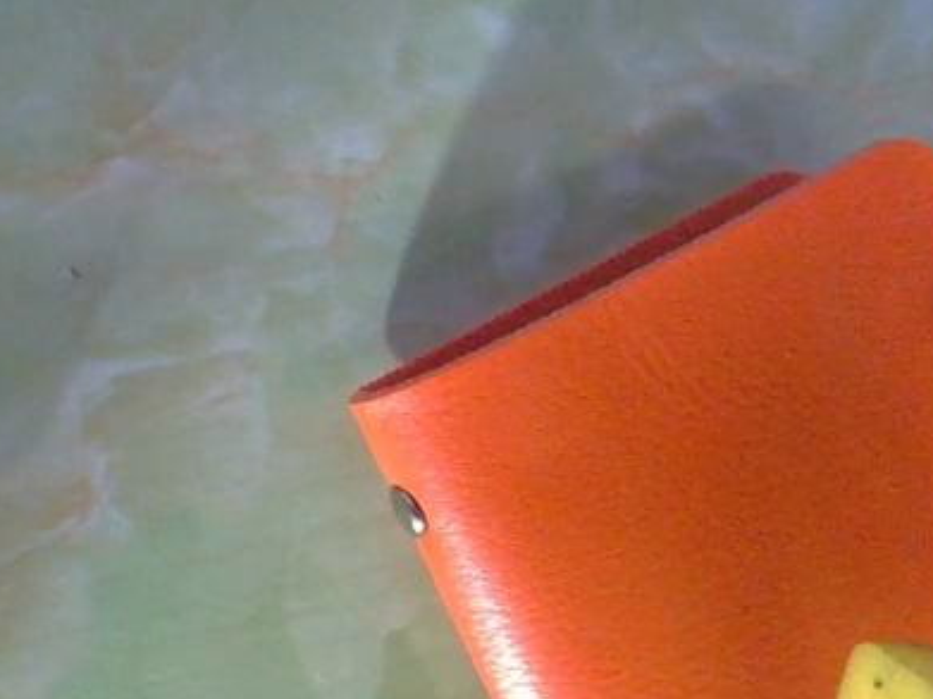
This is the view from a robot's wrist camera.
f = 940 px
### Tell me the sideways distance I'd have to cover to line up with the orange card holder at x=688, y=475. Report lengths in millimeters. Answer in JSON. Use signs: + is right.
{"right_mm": 35}

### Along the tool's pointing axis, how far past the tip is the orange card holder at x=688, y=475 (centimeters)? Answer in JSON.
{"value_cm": 1.4}

